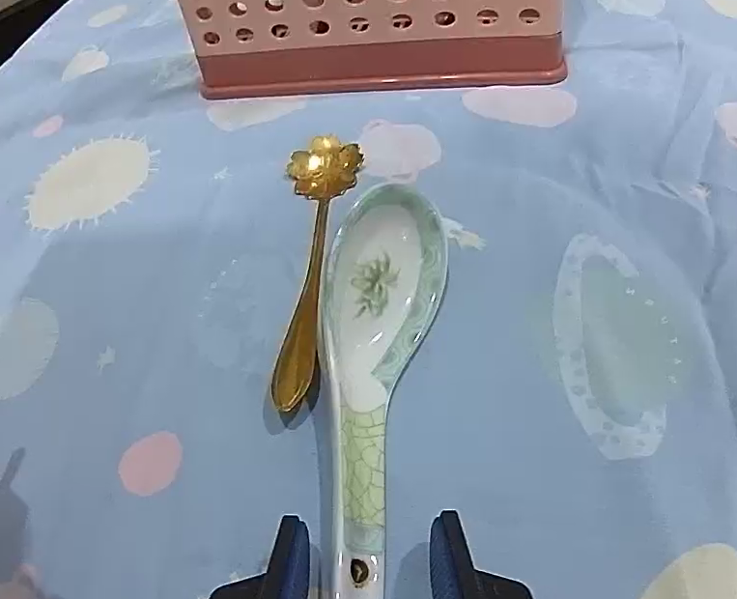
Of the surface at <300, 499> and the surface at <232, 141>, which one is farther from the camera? The surface at <232, 141>
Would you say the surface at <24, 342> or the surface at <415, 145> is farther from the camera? The surface at <415, 145>
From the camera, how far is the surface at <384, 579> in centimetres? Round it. 12 centimetres
